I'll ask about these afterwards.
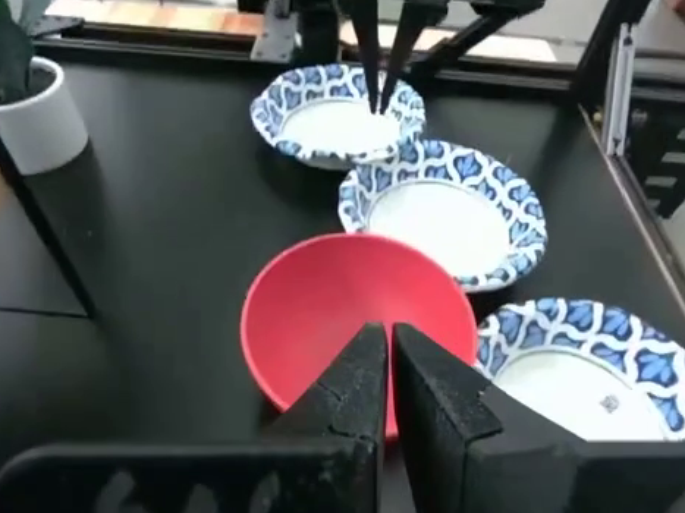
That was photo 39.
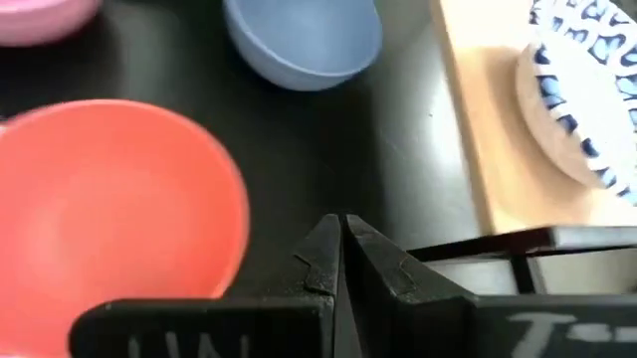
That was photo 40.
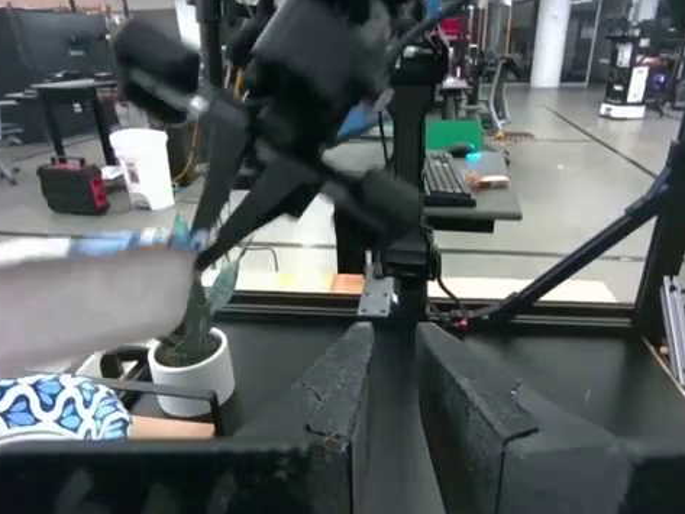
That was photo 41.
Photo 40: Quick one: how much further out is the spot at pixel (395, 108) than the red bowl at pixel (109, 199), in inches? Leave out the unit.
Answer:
6.2
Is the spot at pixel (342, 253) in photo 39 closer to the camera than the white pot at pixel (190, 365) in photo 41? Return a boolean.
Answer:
True
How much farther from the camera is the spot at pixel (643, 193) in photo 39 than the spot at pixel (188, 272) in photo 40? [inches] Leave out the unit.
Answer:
12.0
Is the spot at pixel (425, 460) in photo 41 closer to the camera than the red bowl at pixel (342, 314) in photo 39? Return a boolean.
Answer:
False
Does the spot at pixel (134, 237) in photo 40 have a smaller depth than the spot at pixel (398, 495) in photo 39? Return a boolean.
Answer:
True
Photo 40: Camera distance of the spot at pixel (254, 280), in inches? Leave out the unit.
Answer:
10.5
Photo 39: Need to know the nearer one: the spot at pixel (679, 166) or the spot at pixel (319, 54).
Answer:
spot at pixel (319, 54)
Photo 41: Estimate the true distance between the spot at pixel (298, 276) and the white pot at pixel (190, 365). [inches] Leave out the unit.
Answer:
14.6
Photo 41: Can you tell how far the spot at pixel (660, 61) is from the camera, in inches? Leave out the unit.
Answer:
204.6
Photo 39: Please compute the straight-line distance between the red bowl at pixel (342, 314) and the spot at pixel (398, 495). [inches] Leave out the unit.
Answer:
5.2
